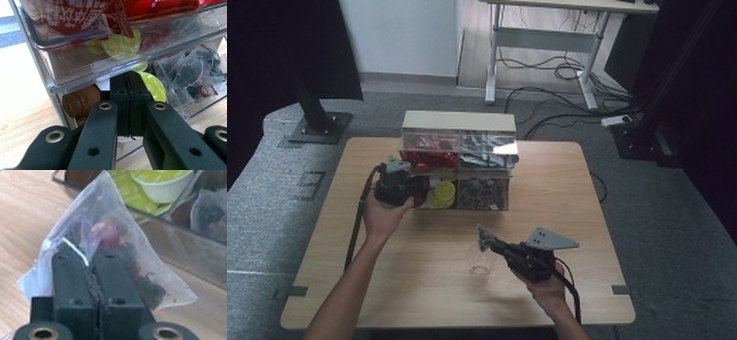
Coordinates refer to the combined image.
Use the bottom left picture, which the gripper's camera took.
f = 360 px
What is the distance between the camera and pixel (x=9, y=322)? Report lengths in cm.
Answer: 29.7
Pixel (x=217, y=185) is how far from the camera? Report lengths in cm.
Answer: 28.0
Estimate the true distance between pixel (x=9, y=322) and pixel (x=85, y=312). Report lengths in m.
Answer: 0.238
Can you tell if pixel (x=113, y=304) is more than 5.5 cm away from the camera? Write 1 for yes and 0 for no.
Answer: 1
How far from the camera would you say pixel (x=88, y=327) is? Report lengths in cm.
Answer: 7.9
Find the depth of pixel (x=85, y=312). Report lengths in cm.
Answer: 7.8
